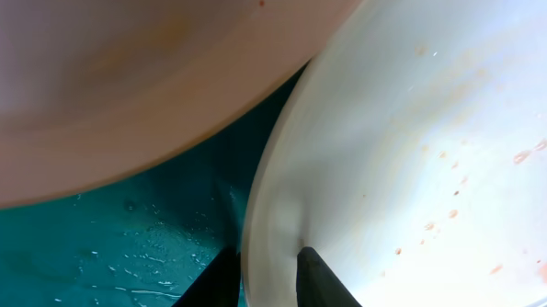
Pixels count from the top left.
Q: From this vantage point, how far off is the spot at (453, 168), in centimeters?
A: Relative to the camera, the spot at (453, 168) sits at a depth of 10.0 centimeters.
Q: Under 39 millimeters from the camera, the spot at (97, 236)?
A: nope
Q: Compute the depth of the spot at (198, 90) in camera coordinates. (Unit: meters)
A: From where the picture was taken, the spot at (198, 90) is about 0.065 meters away.
